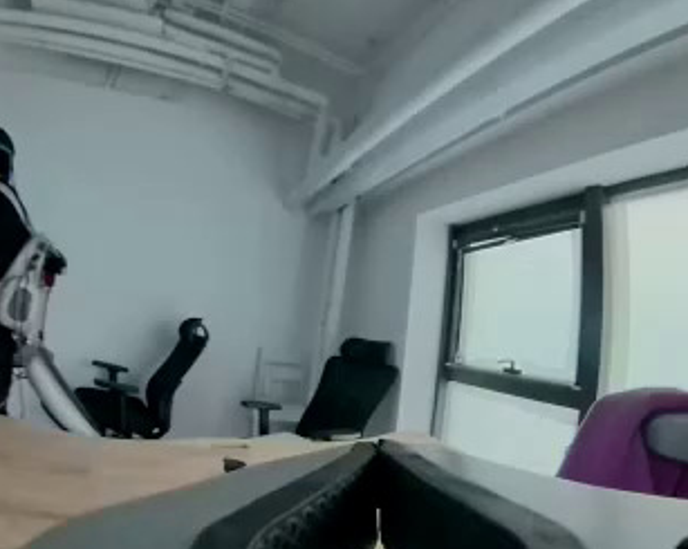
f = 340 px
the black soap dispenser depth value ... not in frame
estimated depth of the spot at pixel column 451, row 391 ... 185 centimetres
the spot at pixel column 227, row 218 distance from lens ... 250 centimetres
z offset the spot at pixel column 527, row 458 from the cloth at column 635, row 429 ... 120 centimetres
